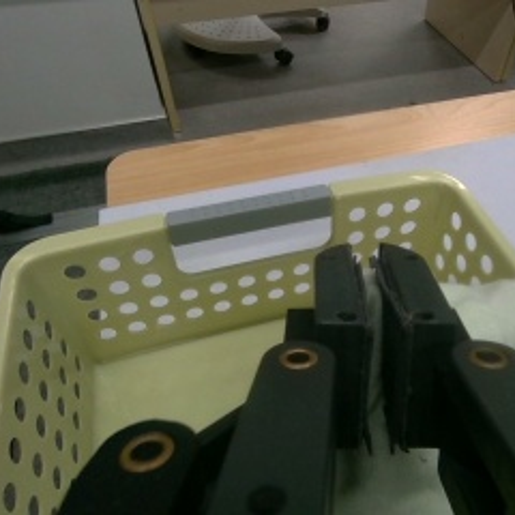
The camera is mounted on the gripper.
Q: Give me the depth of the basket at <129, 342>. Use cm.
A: 24.8 cm
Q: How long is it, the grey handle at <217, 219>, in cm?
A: 7.5 cm
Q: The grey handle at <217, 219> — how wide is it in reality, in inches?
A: 0.6 in
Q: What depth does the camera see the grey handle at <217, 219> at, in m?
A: 0.216 m
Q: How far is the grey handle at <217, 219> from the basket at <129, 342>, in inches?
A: 3.5 in
